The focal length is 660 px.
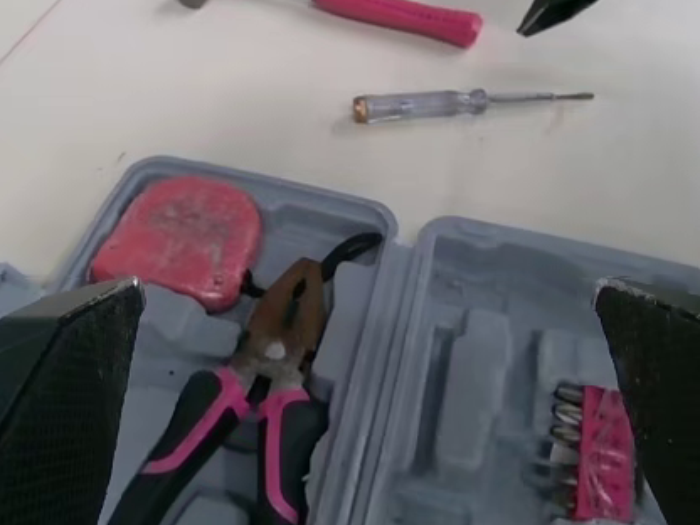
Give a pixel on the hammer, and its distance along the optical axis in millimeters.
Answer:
(344, 5), 392 millimeters

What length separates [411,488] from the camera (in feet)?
0.700

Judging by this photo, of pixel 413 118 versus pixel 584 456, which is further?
pixel 413 118

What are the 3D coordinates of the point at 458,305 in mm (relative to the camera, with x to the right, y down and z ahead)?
(42, 16, 258)

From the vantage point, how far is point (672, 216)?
31.5 cm

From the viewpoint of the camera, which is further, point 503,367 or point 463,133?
point 463,133

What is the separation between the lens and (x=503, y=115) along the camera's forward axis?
0.352m

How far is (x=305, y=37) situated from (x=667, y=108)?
0.671 feet

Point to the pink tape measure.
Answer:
(180, 238)

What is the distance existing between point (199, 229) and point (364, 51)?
173 mm

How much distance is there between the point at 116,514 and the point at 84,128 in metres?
0.205

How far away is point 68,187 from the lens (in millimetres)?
302

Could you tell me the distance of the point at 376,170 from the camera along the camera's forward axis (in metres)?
0.320

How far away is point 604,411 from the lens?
0.231 meters

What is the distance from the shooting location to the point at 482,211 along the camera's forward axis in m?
0.307

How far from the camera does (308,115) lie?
0.343m

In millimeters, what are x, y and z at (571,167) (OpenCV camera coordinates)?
(109, -47, 330)

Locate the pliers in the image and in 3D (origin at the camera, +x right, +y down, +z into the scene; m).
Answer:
[278, 371], at (-0.025, 0.038, 0.232)

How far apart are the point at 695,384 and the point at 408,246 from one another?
193 millimetres
